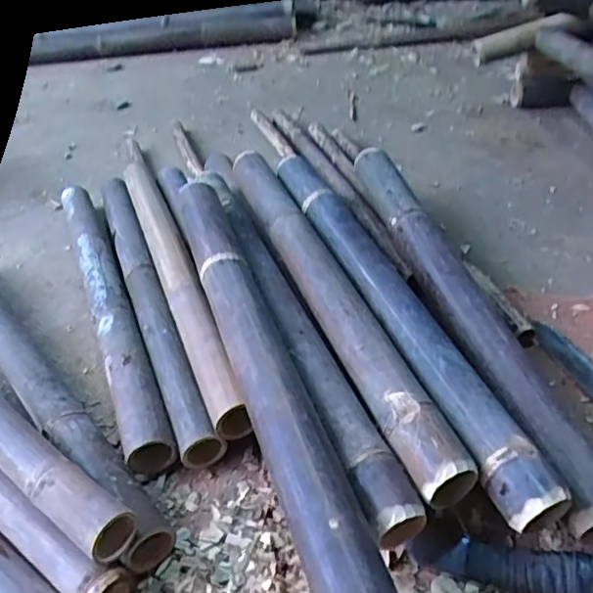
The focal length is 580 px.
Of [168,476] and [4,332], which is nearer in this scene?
[168,476]

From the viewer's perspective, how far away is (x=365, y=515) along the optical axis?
490 millimetres

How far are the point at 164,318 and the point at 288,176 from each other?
1.058 ft

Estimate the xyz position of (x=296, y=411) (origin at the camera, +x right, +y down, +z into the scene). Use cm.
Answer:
(0.0, 10.8, 53.9)

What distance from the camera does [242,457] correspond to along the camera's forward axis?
64.8cm

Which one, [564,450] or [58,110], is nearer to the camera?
[564,450]

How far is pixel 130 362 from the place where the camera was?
70.2 centimetres

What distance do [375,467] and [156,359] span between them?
32.2 cm

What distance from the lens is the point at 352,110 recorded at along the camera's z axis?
1491 millimetres

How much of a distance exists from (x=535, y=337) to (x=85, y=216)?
0.738m

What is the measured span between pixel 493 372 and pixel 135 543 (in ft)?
1.314

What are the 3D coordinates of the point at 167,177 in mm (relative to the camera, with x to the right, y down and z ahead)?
(-239, -221, 1069)

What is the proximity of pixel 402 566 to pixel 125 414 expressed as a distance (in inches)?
13.09

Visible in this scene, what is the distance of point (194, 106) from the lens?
4.733 ft

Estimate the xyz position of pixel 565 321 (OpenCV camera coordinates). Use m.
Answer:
(0.349, 0.032, 0.749)

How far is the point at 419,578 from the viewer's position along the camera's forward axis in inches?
21.01

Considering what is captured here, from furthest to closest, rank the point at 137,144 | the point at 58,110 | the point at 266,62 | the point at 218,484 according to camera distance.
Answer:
the point at 266,62
the point at 58,110
the point at 137,144
the point at 218,484

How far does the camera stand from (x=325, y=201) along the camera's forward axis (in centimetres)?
84.5

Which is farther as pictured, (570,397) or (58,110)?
(58,110)

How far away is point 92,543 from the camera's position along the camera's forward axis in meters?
0.498

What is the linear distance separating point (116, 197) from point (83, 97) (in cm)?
77.2

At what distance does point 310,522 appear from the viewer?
0.470 meters

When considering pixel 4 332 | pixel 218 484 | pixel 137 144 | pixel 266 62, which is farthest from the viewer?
pixel 266 62
